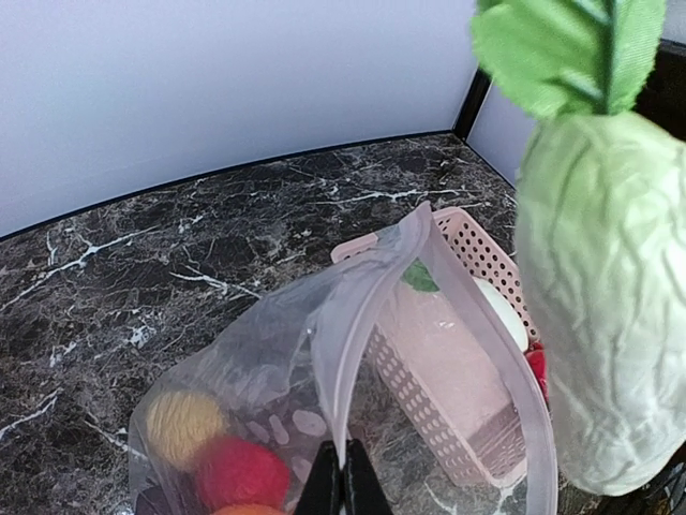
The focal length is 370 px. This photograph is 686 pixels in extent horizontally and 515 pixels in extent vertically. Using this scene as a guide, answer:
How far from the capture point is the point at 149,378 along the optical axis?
0.350 m

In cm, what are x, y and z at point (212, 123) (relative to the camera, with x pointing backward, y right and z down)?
(-53.1, -19.0, -21.2)

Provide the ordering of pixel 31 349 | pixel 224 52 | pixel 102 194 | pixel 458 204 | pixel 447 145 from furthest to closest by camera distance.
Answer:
pixel 447 145
pixel 458 204
pixel 102 194
pixel 224 52
pixel 31 349

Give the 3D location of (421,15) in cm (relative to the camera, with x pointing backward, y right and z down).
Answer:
(-54.7, 15.7, -43.5)

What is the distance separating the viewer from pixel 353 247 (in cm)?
40.2

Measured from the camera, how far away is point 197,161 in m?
0.567

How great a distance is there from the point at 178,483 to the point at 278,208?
390 millimetres

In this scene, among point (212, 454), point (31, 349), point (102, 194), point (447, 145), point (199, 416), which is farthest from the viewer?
point (447, 145)

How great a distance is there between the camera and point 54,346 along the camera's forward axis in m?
0.343

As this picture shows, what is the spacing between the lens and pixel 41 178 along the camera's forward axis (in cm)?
42.3

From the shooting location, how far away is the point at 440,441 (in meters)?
0.326

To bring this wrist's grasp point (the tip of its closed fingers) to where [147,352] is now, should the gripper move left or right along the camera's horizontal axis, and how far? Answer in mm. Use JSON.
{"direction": "left", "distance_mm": 211}

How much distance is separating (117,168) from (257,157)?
24.5 cm

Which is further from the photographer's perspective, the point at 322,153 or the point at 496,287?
the point at 322,153

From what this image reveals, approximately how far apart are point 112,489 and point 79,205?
432mm

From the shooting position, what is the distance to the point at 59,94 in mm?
362

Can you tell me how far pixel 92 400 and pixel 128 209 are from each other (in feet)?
0.953

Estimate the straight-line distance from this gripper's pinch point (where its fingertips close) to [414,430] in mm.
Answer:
306

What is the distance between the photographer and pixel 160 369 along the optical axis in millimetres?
359

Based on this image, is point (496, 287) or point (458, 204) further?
point (458, 204)

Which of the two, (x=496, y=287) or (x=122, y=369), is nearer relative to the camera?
(x=122, y=369)

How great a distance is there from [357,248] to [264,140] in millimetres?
314

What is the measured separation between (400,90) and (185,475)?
70.5cm

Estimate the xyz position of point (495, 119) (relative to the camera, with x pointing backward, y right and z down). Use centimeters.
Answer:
(-74.4, 36.9, -31.7)

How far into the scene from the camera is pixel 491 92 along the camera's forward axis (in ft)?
2.400

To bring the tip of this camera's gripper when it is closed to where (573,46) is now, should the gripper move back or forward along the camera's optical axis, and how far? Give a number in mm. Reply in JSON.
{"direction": "back", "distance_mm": 55}

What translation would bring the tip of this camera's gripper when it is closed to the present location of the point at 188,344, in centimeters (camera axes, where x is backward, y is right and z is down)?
(-29.1, -16.6, 4.2)
